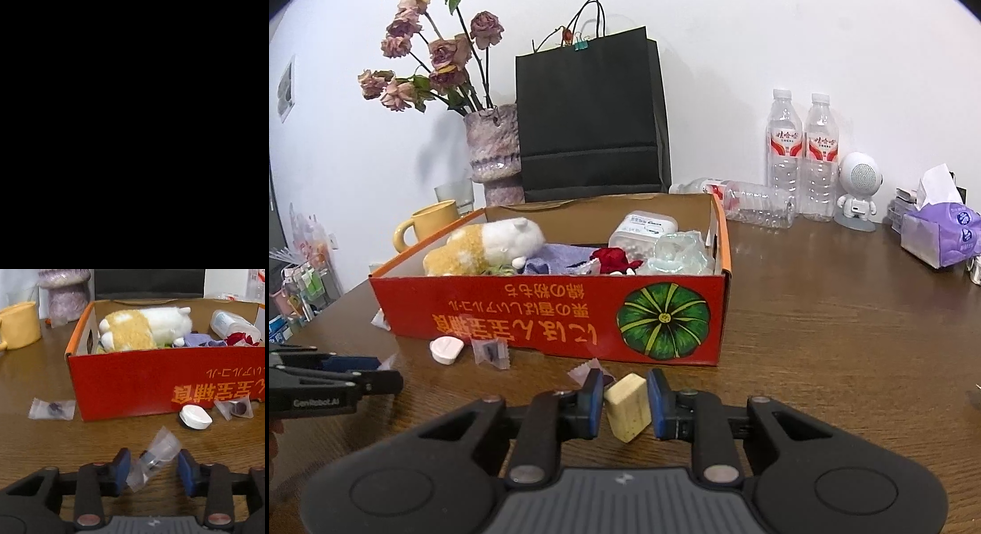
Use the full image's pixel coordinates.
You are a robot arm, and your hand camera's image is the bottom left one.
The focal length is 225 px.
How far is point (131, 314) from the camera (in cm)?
25.9
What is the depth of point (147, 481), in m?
0.154
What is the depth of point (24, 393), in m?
0.251
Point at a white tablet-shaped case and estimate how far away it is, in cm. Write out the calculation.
Position in the image: (195, 417)
Opposite edges: (182, 406), (207, 428)
Size in pixels = sqrt((207 - 182)^2 + (428 - 406)^2) = 33 px
True size ≈ 2.9 cm
Depth = focal length * true size / size in pixels = 225 * 2.9 / 33 = 19.8 cm
